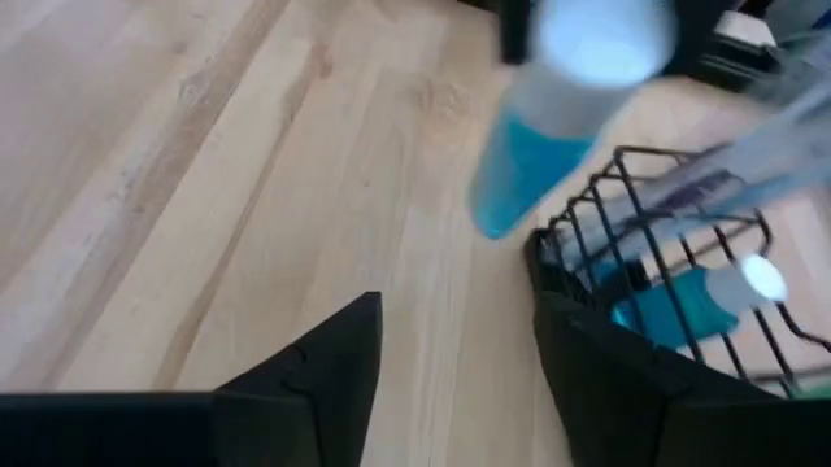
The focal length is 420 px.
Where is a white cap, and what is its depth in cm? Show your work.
Position in the image: (745, 284)
Edges: (738, 261), (751, 306)
Apparent span = sqrt((751 - 738)^2 + (306 - 261)^2) = 47 px
True span: about 2.1 cm
Depth = focal length * true span / apparent span = 420 * 2.1 / 47 = 18.8 cm
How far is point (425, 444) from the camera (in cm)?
21.3
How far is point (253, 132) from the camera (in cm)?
28.5
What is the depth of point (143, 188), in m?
0.247
